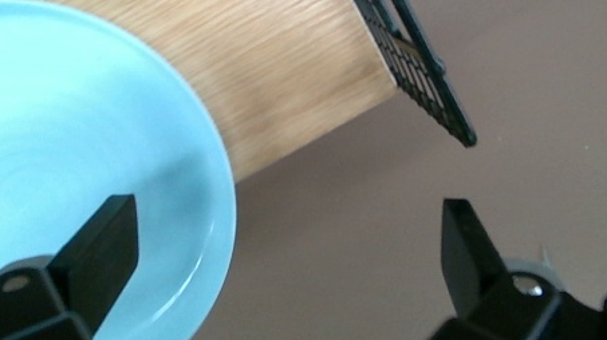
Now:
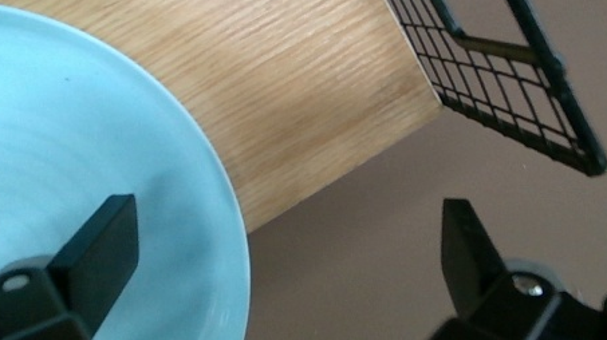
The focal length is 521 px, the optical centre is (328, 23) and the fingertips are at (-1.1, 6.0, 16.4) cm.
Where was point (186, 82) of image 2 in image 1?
[192, 62]
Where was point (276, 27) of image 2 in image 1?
[262, 21]
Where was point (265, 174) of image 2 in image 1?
[253, 136]
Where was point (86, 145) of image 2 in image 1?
[113, 110]
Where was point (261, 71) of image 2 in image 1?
[251, 55]
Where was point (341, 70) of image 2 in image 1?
[314, 56]
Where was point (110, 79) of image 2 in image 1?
[132, 59]
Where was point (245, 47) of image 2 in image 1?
[238, 36]
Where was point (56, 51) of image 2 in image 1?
[91, 37]
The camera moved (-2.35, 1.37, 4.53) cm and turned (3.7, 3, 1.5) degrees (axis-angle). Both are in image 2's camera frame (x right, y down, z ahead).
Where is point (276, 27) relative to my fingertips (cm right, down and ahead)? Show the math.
Same point in image 1: (262, 21)
Lens distortion: small
Corrected for the turn = (262, 21) rotated by (-3.7, -3, -1.5) degrees = (234, 57)
Disparity in x = 234 - 276 = -42 px
Pixels from centre = 234 - 328 = -94 px
Depth = (focal length * move right - pixels from centre * move ahead) / disparity = (521 * (-2.35) - (-94) * 4.53) / (-42) = (-1224.35 - (-425.82)) / (-42) = -798.53 / (-42) = 19.0 cm
Right of the camera = (x - centre x) * depth / focal length = (276 - 328) * 19.0 / 521 = -1.9 cm
Down from the camera = (y - centre y) * depth / focal length = (27 - 23) * 19.0 / 521 = 0.1 cm
From the fingertips = (right, down, depth) - fingertips = (-1.9, 0.1, 19.0) - (-1.1, 6.0, 16.4) = (-0.8, -5.9, 2.6) cm
If I closed now, would that point be between the fingertips? no
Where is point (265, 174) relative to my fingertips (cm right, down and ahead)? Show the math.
Same point in image 1: (253, 136)
Lens distortion: small
Corrected for the turn = (253, 136) rotated by (-3.7, -3, -1.5) degrees = (227, 175)
Disparity in x = 227 - 265 = -38 px
Pixels from centre = 227 - 328 = -101 px
Depth = (focal length * move right - pixels from centre * move ahead) / disparity = (521 * (-2.35) - (-101) * 4.53) / (-38) = (-1224.35 - (-457.53)) / (-38) = -766.82 / (-38) = 20.2 cm
Right of the camera = (x - centre x) * depth / focal length = (265 - 328) * 20.2 / 521 = -2.4 cm
Down from the camera = (y - centre y) * depth / focal length = (174 - 23) * 20.2 / 521 = 5.9 cm
From the fingertips = (right, down, depth) - fingertips = (-2.4, 5.9, 20.2) - (-1.1, 6.0, 16.4) = (-1.3, -0.1, 3.8) cm
If I closed now, would that point be between the fingertips? no
